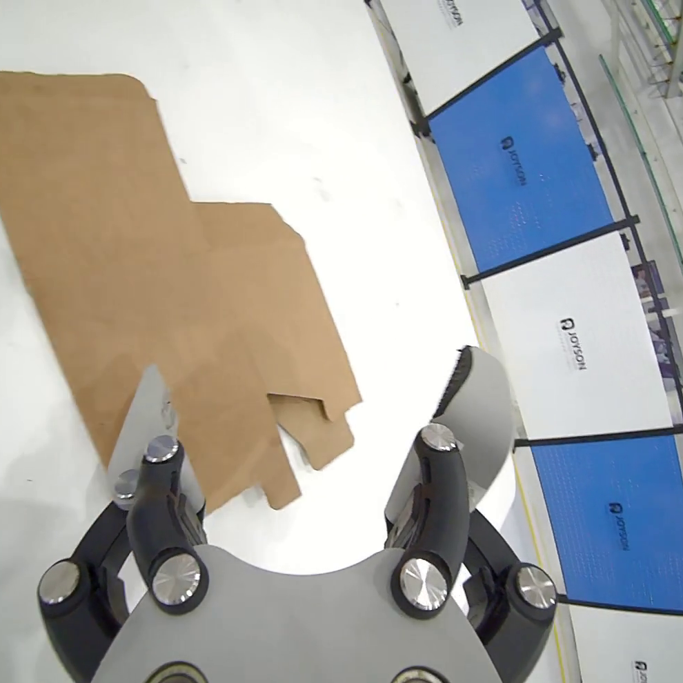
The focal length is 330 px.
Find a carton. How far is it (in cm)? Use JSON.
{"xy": [154, 276], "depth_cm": 16.9}
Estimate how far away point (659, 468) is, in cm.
210.8
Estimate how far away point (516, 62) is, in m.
2.201
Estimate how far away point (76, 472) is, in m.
0.128
